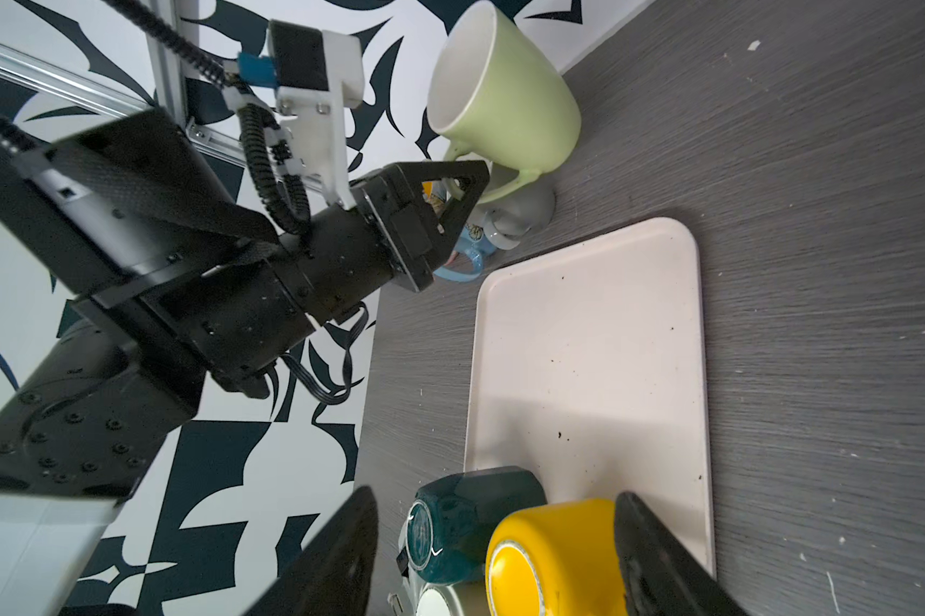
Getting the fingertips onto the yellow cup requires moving 3 centimeters to the right, 13 centimeters down and 7 centimeters forward.
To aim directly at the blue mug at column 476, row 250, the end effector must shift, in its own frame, down.
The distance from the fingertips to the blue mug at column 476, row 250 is 38 centimeters.
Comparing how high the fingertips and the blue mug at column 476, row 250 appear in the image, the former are lower.
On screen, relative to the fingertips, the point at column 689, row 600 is lower.
